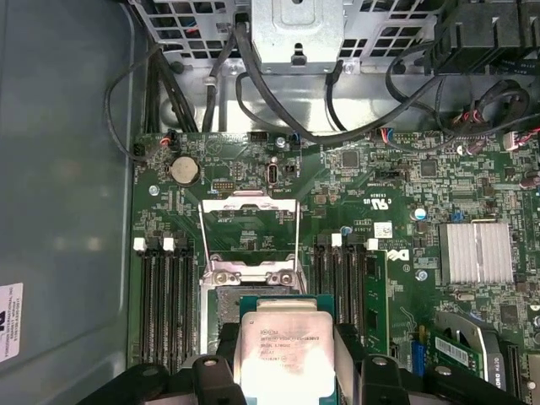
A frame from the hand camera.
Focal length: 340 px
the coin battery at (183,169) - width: 24 mm
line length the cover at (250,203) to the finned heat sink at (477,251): 162 mm
